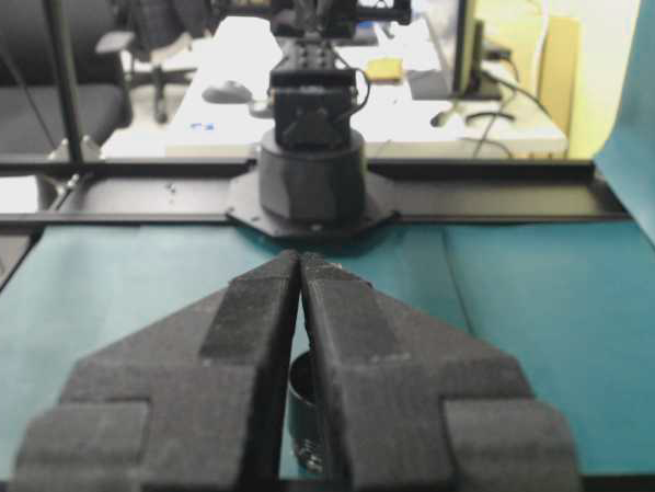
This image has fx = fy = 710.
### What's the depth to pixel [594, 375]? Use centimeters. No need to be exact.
52

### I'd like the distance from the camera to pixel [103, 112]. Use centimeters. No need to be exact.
170

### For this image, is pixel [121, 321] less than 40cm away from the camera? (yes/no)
No.

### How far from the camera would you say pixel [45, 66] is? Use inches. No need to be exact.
70

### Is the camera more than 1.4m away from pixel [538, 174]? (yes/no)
No.

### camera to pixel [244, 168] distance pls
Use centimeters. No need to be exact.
84

